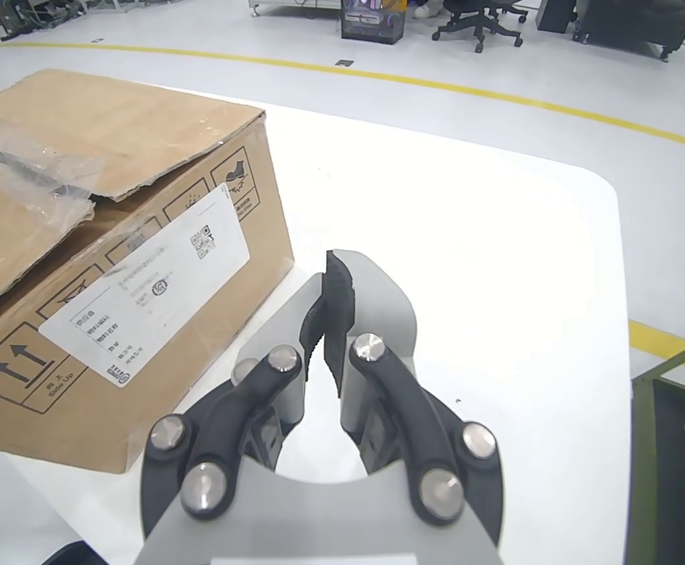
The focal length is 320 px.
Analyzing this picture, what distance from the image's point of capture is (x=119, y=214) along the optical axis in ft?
0.509

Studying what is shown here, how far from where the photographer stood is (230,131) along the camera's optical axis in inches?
7.53

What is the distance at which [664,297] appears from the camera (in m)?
1.072

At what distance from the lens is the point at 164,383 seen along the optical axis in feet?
0.750

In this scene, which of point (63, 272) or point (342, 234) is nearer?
point (63, 272)

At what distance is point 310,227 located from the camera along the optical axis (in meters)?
0.371

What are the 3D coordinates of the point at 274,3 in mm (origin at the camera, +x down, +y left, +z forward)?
(-2761, 676, 2897)

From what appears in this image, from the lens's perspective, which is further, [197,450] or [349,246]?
[349,246]

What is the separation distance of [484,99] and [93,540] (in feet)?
7.832

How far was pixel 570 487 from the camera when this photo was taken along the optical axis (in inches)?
8.54

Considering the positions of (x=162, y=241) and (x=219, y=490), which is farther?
(x=162, y=241)

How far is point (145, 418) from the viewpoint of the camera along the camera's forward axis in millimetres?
224

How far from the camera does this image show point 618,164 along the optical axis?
152.2 centimetres

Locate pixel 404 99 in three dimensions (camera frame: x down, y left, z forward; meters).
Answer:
(-1.121, -0.373, 1.887)

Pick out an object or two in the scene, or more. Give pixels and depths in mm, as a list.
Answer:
- white label [145,289]: 181 mm

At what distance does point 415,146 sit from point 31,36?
535.1 cm

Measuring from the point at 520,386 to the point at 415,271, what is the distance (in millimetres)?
141

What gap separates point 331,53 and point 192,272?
2791mm
